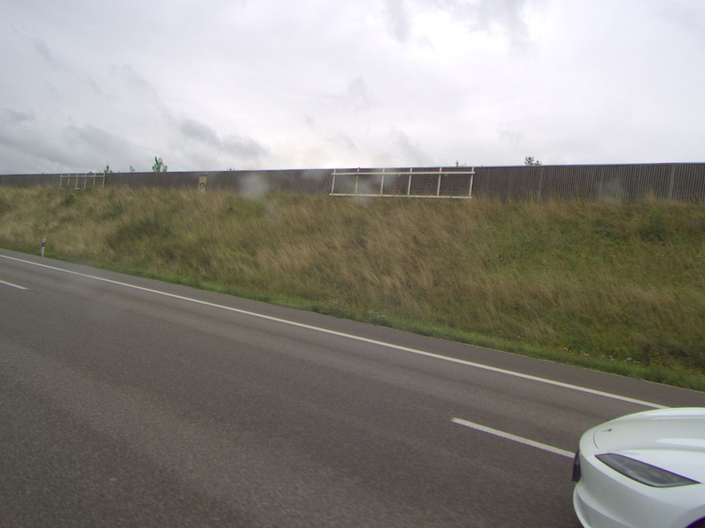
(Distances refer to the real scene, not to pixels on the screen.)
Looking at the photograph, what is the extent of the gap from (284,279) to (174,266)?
26.8 feet

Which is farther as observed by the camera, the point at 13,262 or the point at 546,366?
the point at 13,262

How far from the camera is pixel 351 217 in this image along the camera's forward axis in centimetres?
2624

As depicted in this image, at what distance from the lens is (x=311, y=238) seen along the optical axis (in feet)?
82.6

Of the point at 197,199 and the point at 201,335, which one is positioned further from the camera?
the point at 197,199

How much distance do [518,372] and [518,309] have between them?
26.6 feet

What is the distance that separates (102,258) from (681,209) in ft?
108

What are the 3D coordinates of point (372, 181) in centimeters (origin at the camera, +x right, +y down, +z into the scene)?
(137, -540, 2967)

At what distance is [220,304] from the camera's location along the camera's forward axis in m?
13.8

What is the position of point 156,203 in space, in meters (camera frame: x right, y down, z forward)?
(-16.72, -4.94, 38.54)

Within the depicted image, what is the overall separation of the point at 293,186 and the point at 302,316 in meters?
21.9

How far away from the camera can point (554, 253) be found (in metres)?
18.3

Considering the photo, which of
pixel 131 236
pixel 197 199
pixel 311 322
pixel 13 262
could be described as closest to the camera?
pixel 311 322

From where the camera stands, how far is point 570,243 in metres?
18.6

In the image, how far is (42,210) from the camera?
4582 cm

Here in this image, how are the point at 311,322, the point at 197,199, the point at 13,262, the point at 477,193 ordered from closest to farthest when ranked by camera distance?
the point at 311,322 → the point at 13,262 → the point at 477,193 → the point at 197,199

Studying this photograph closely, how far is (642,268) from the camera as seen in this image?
16.1 metres

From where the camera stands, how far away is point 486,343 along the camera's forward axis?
41.7 ft

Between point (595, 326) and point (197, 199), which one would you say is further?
point (197, 199)

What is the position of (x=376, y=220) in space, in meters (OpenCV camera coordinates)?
(1.40, -2.38, 24.86)

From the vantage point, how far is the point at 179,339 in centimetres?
763

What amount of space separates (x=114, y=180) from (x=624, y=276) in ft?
163

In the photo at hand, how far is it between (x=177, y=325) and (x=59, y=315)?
6.73 ft
